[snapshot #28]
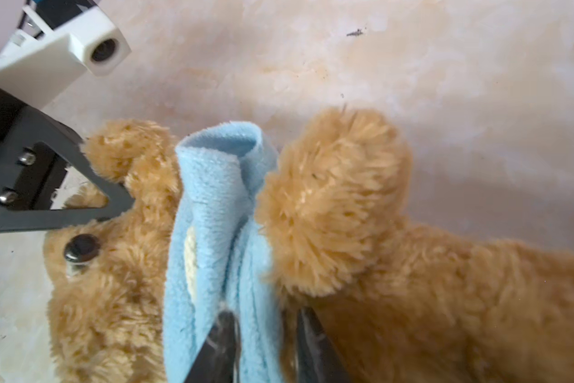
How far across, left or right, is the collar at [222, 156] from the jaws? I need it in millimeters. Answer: Left 13 mm
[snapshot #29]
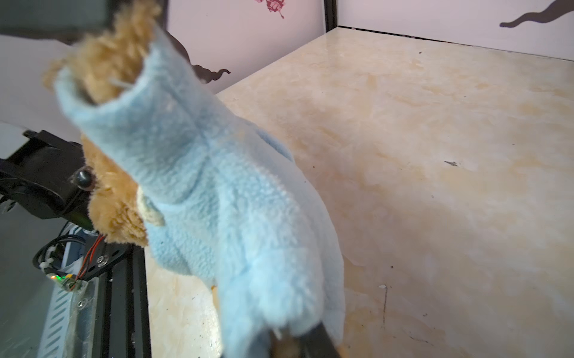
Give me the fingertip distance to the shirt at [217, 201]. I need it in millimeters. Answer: ~57 mm
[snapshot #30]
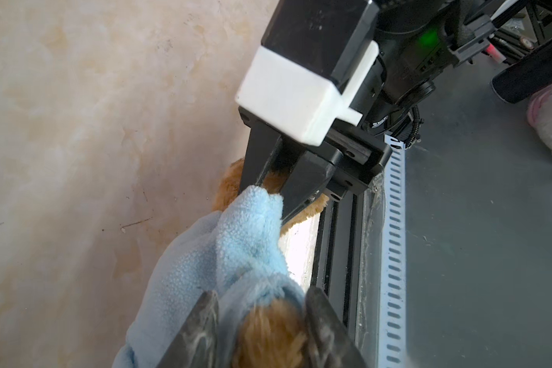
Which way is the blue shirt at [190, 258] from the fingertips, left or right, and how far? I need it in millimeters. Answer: Left 34 mm
